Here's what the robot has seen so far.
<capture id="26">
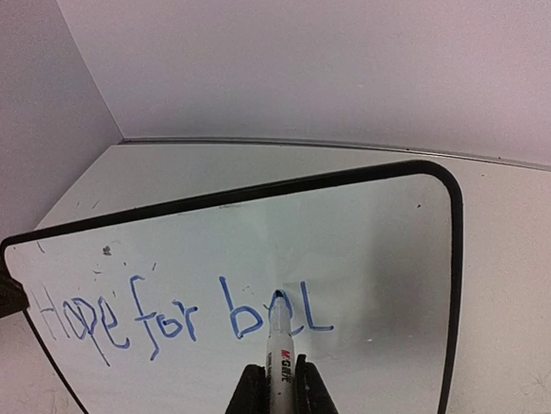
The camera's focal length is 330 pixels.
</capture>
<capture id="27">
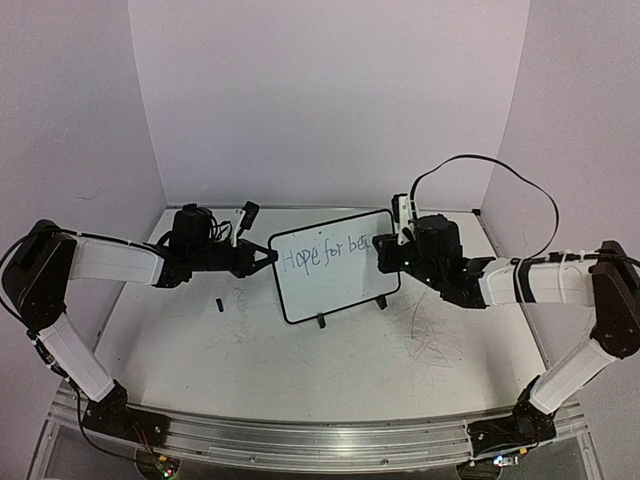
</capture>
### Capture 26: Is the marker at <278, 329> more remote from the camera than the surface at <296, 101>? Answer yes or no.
no

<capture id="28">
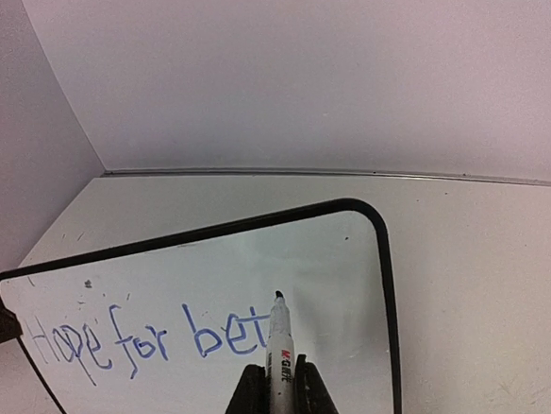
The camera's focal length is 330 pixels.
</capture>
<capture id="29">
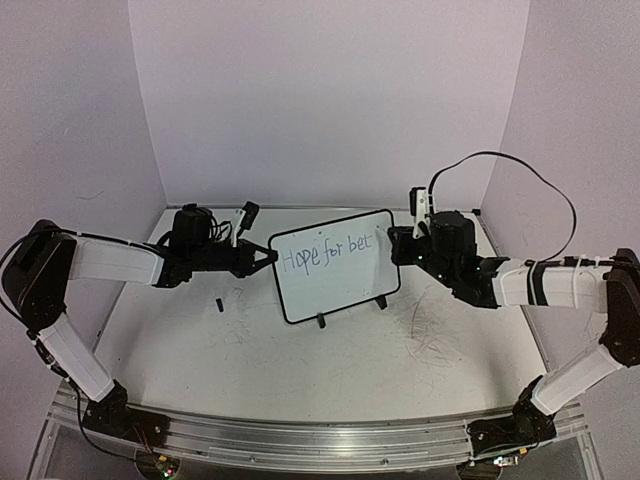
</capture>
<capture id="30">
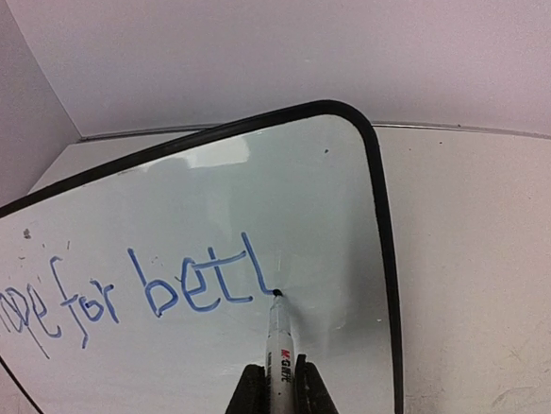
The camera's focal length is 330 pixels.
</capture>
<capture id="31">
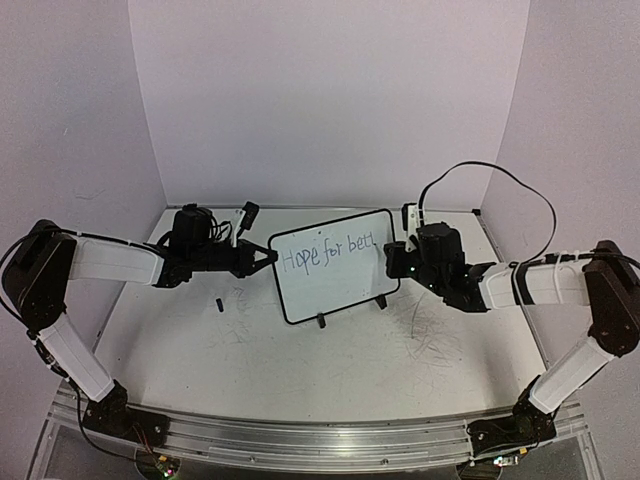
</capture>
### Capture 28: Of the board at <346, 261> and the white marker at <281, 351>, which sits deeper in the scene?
the board

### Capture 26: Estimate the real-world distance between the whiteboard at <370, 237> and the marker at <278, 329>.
0.055 meters

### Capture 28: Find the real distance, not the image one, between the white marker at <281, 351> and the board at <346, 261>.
0.071 meters

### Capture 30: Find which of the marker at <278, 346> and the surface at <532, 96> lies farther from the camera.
the surface at <532, 96>

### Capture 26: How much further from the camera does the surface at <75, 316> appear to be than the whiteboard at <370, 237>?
0.041 meters

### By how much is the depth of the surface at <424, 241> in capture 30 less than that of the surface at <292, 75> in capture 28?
0.173 meters

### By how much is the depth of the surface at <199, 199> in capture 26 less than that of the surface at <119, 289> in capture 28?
0.030 meters

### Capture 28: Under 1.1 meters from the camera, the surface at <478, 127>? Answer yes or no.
yes

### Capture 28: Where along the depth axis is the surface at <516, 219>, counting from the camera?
0.362 meters

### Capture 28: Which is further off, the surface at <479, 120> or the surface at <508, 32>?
the surface at <479, 120>

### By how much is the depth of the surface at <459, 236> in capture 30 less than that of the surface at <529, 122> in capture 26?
0.074 meters

